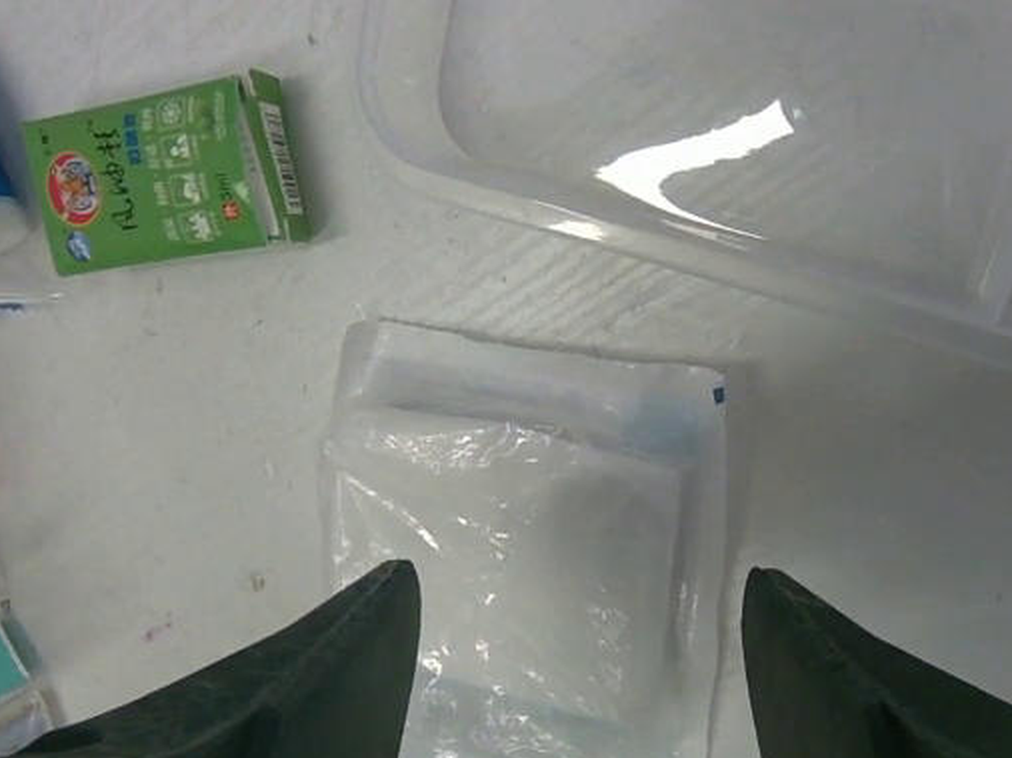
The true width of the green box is 3.2 centimeters.
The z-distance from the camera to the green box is 17.8 centimeters.
